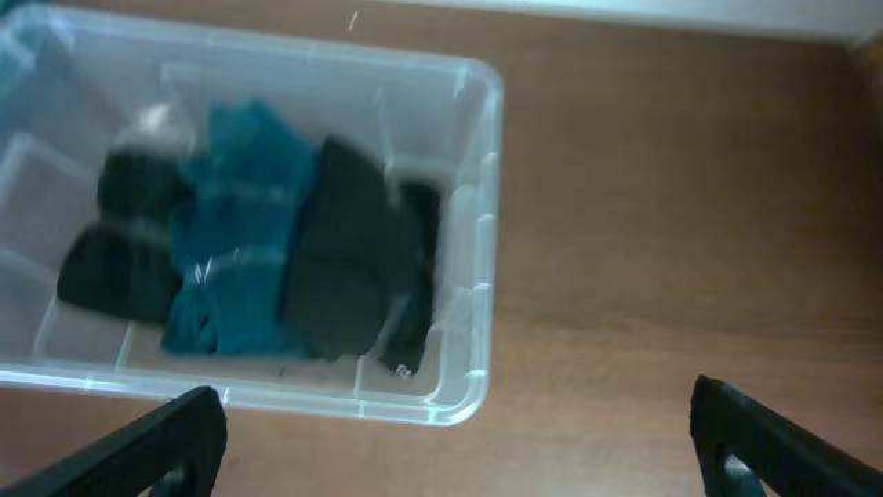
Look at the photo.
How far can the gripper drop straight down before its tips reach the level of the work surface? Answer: Approximately 12.6 inches
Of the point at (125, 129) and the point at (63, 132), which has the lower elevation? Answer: The point at (125, 129)
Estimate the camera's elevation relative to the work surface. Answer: Approximately 16.5 inches
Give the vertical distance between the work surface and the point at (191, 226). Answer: Approximately 3.3 inches
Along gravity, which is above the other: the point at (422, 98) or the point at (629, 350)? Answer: The point at (422, 98)
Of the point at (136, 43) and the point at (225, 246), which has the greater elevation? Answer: The point at (136, 43)
